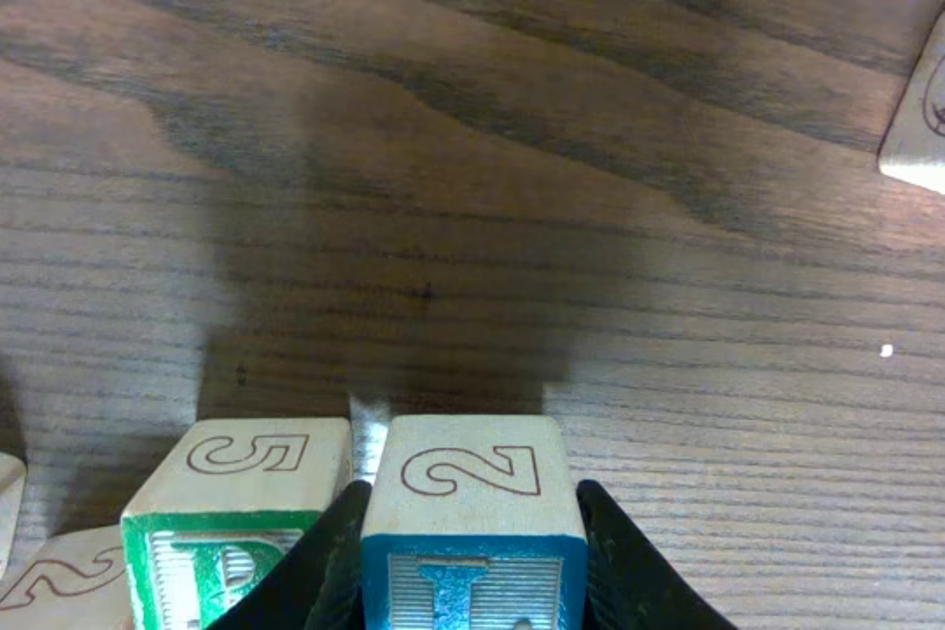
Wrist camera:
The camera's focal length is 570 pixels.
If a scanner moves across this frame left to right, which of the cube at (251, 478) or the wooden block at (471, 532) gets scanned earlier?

the cube

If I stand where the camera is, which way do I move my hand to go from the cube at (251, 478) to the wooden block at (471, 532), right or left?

right

